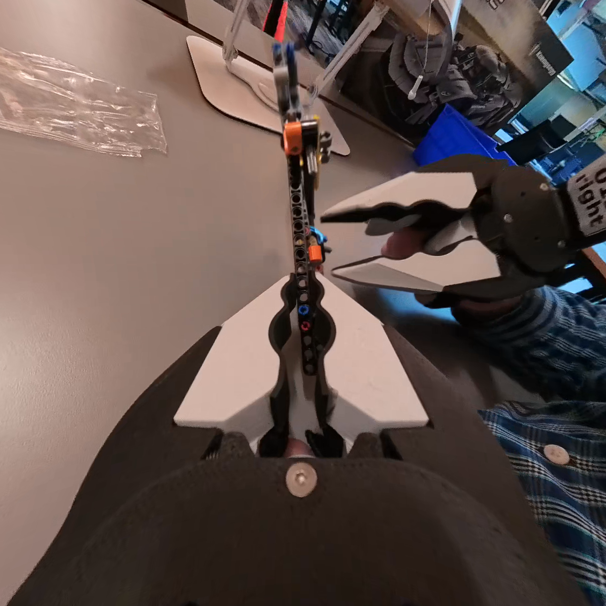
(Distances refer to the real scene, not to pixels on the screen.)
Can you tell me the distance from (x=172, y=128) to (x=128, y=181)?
3.57 inches

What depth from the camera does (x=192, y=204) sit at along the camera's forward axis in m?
0.204

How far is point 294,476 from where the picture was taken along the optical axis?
0.051m

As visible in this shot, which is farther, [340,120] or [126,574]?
[340,120]

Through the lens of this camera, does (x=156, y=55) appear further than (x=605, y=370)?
Yes

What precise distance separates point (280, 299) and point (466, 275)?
11.4cm

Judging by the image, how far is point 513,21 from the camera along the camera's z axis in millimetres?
461

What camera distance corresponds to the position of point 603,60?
468.3 centimetres

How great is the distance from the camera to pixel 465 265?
15.0cm

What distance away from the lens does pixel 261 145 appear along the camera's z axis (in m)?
0.297

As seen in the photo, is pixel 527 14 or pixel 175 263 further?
pixel 527 14

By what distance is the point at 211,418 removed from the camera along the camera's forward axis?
0.210ft

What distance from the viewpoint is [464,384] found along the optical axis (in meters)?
0.261

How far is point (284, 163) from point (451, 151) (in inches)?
15.08

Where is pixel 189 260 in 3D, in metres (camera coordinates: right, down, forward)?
(-0.080, -0.030, 0.178)

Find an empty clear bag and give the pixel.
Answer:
(75, 108)

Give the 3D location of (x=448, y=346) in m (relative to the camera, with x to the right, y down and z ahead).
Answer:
(0.162, 0.048, 0.282)

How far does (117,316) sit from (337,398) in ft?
0.440
